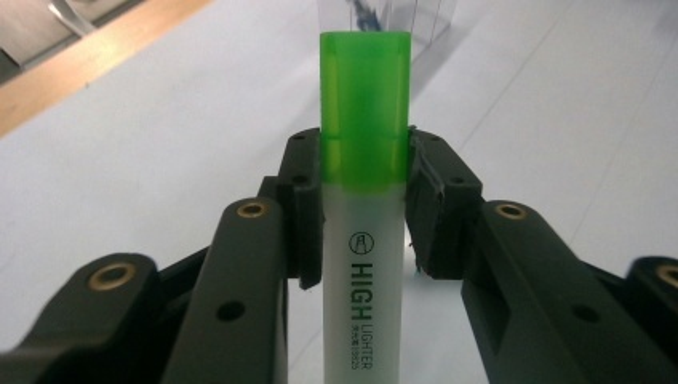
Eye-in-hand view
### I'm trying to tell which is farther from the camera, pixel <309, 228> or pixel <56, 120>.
pixel <56, 120>

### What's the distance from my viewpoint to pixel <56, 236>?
around 23.4 cm

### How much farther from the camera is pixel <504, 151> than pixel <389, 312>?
around 14.2 cm

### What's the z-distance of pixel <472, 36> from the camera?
around 31.9 cm

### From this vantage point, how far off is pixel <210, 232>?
around 23.2 cm

